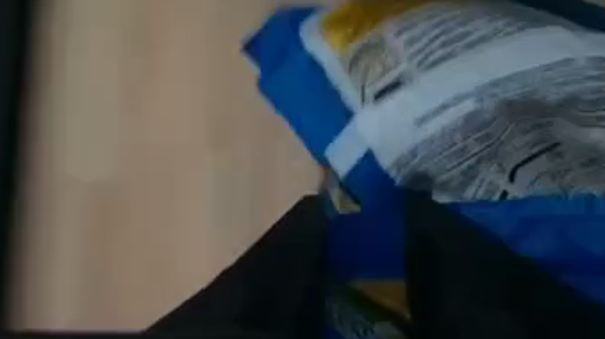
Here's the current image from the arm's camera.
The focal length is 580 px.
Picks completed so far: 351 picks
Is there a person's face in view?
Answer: No, there's no face.
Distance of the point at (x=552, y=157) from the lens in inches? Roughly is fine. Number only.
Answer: 4
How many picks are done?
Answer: So far, 351 picks have been completed.
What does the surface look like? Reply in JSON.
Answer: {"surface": "pale, wood-toned"}
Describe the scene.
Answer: A blurry, dim close-up shows a crumpled blue package with a white and grey printed panel and a patch of yellow. Dark gripper fingers reach in from the bottom edge. A pale, wood-toned surface fills the left side.
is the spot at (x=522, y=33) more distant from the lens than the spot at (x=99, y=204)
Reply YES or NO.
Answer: NO
